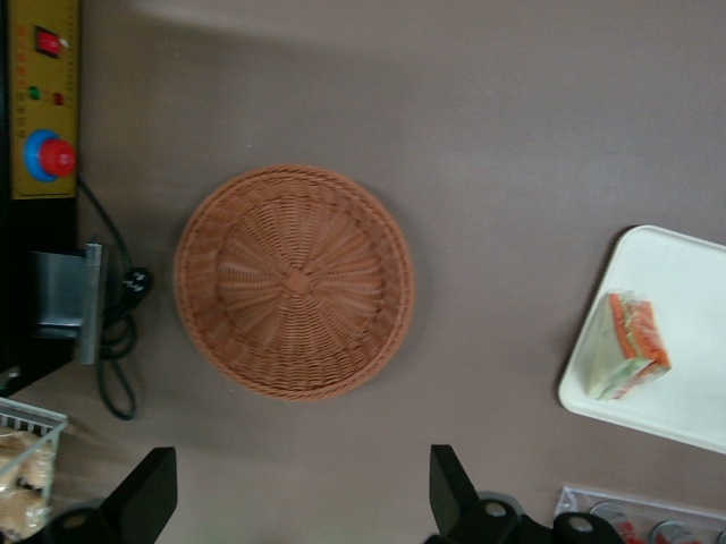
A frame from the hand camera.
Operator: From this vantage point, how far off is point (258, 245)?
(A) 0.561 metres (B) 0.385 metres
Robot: A
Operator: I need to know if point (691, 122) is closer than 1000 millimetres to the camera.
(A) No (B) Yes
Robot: B
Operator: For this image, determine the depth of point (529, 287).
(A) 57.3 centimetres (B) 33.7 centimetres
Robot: A
